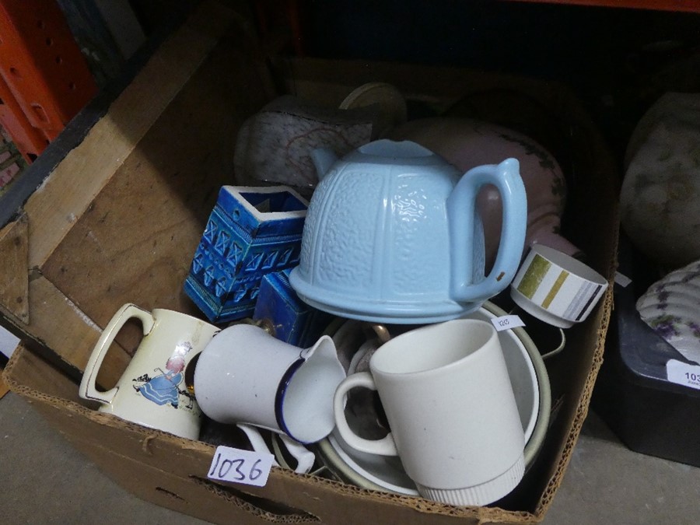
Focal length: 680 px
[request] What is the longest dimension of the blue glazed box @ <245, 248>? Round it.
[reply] about 5 inches
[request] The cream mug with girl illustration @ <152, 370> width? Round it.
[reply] about 4 inches
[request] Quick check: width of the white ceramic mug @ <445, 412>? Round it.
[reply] about 4 inches
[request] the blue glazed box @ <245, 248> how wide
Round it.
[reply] about 3 inches
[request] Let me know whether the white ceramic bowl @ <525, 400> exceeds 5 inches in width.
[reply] yes
